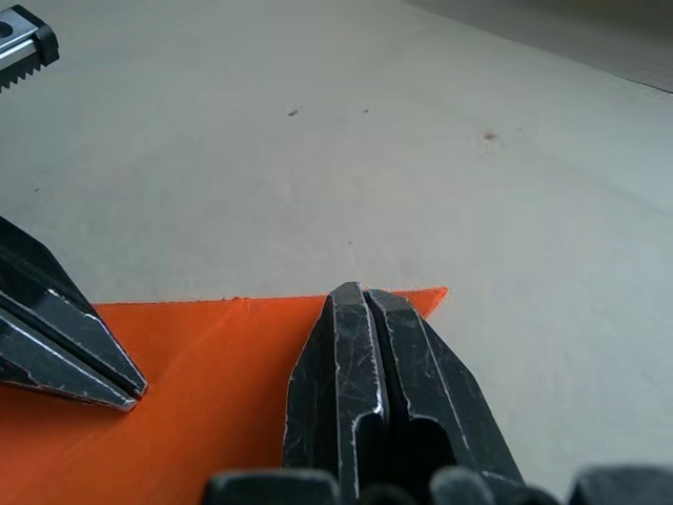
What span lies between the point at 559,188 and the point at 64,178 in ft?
0.549

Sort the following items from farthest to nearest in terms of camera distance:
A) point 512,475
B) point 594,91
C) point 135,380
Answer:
1. point 594,91
2. point 135,380
3. point 512,475

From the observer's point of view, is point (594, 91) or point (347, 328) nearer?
point (347, 328)

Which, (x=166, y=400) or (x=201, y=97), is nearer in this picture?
(x=166, y=400)

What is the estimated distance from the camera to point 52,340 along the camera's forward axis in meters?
0.090

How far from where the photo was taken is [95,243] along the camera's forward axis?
0.421 ft

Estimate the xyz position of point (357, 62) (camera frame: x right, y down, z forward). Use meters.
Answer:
(0.008, -0.079, 0.172)

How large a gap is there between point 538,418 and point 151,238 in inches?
4.56

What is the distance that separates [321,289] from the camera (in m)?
0.109

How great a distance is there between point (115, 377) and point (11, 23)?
3.77 inches

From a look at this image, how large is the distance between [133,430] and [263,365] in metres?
0.033

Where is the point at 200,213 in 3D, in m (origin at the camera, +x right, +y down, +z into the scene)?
(-0.044, -0.012, 0.132)

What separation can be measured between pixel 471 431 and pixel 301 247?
0.072 metres

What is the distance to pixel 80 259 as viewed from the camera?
12.4cm

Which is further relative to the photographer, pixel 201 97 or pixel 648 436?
pixel 201 97

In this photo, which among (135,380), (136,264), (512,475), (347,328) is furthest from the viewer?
(136,264)

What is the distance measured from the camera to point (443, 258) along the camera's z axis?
0.363ft

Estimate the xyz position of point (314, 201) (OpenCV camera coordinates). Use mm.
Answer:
(-7, -15, 128)

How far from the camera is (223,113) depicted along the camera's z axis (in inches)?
6.29

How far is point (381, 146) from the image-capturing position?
140 millimetres

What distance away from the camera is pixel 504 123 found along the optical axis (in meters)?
0.142

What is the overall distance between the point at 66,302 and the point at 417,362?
0.262 feet

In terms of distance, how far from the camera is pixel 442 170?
0.427 feet
